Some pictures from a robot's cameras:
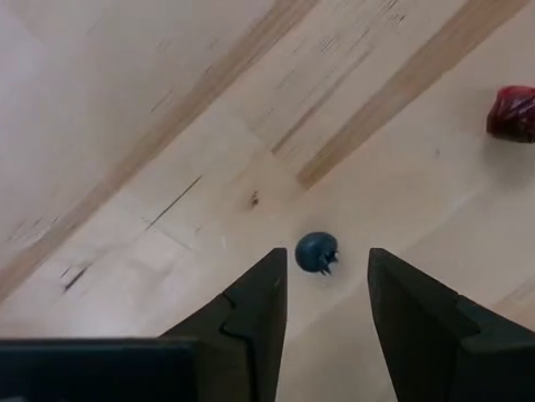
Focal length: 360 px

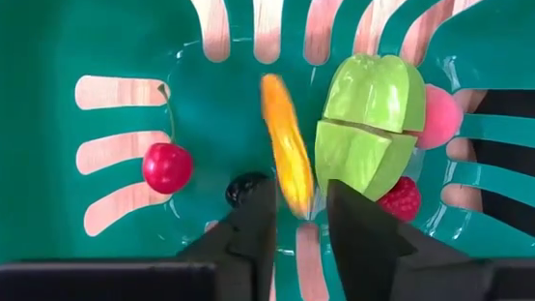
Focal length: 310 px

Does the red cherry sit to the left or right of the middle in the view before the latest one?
right
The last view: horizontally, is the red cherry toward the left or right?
left
